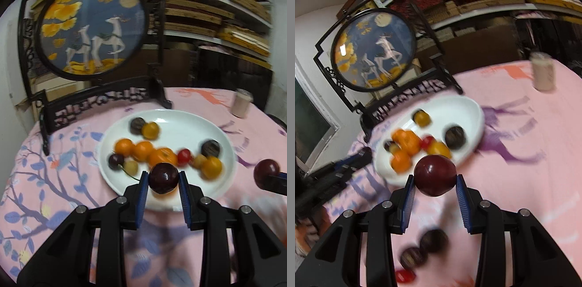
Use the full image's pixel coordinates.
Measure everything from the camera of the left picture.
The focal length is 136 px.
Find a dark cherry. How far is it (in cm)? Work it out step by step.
Pixel: (163, 181)
Endpoints: (148, 178), (178, 178)
Apparent span = 178 - 148 = 30 px
Physical span: about 2.6 cm
Depth = focal length * physical span / apparent span = 136 * 2.6 / 30 = 11.8 cm
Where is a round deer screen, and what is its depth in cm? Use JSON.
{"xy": [92, 35], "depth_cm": 21.8}
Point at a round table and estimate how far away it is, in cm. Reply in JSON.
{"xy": [59, 190], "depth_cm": 18.0}
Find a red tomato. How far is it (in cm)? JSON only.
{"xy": [184, 155], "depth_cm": 22.4}
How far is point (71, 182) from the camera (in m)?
0.197
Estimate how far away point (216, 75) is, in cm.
101.0
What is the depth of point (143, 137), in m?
0.294
